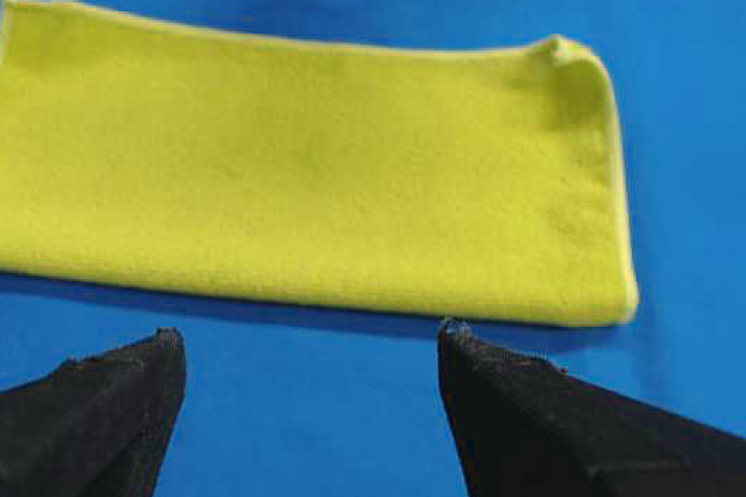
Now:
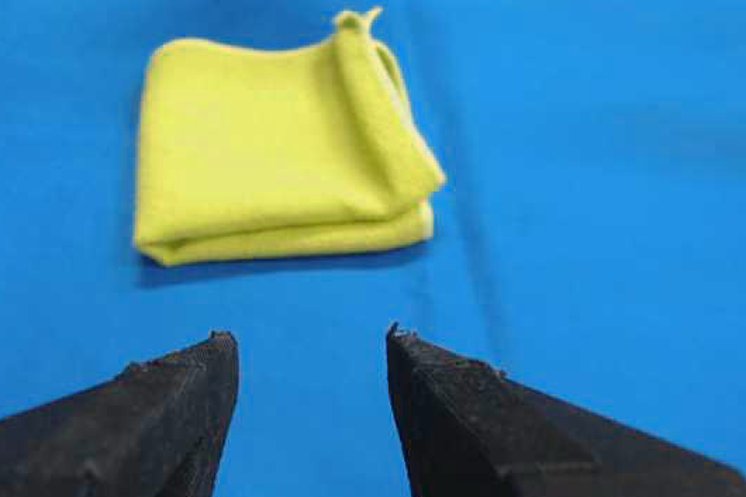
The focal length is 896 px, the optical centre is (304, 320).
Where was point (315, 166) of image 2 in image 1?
[477, 215]
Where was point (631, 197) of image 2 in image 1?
out of view
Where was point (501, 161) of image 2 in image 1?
[699, 226]
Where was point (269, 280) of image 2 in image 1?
[407, 354]
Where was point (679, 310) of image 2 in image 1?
out of view
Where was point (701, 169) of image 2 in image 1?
out of view
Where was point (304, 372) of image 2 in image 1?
[440, 485]
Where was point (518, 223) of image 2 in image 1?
[714, 315]
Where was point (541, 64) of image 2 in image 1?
out of view
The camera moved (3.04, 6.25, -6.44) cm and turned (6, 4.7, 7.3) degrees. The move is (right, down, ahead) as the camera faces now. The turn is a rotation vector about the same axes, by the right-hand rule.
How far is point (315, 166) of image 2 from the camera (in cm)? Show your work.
Match in image 1: (477, 215)
Lens distortion: small
Without the rotation = (477, 215) rotated by (-6, -4.7, -7.3) degrees = (392, 294)
Parallax in y = 294 − 166 = 128 px
Pixels from centre = 294 − 320 = -26 px
Depth = (focal length × move down − pixels from centre × move ahead) / parallax = (896 × 6.25 − (-26) × (-6.44)) / 128 = (5600 − 167.44) / 128 = 5432.56 / 128 = 42.4 cm
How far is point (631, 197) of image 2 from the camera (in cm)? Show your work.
Match in image 1: out of view, so can't triangulate
Depth ≈ 43.5 cm
